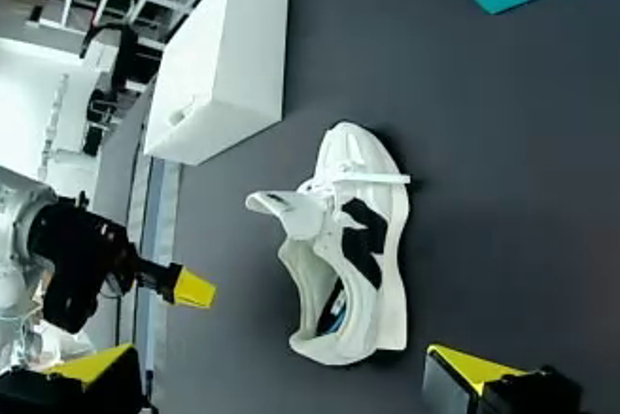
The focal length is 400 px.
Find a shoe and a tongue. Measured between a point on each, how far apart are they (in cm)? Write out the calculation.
Shoe: at (341, 220), depth ≈ 40.9 cm
Tongue: at (299, 214), depth ≈ 38.5 cm
Difference across the image ≈ 4.5 cm
Depth difference = 40.9 - 38.5 = 2.4 cm
Straight-line distance = √(difference across the image² + depth difference²) = √(4.5² + 2.4²) = 5.1 cm
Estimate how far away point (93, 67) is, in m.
3.422
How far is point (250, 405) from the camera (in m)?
0.633
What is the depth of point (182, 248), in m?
0.987
